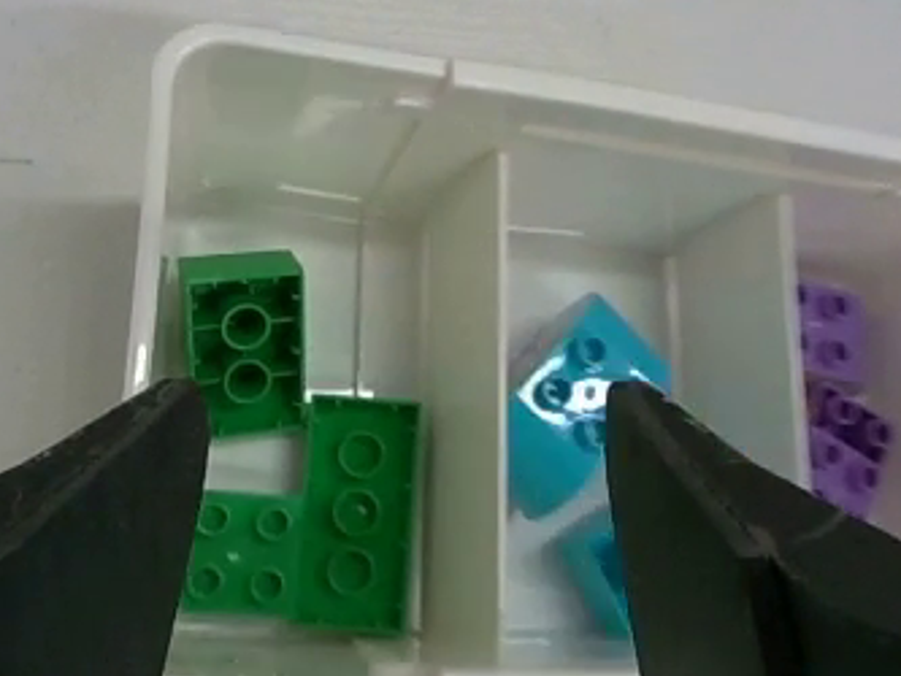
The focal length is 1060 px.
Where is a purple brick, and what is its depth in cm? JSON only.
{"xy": [829, 315], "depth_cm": 34.6}
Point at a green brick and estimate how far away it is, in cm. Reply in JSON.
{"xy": [242, 301], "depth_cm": 28.1}
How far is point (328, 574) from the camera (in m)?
0.280
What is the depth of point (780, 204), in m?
0.299
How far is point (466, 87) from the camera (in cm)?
24.7
